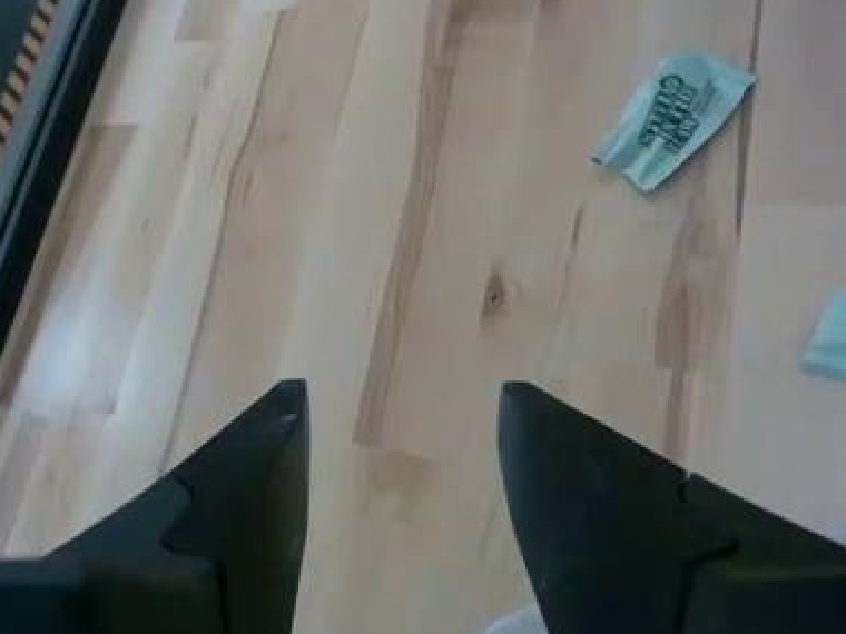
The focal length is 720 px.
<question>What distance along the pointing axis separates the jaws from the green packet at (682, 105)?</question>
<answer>0.180 m.</answer>
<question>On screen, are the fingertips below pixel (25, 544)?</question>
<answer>No.</answer>
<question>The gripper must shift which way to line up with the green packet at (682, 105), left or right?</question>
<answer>Right.</answer>
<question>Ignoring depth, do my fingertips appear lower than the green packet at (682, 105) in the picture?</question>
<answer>Yes.</answer>
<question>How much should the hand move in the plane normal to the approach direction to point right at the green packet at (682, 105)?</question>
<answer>Right: 0.117 m, up: 0.028 m.</answer>
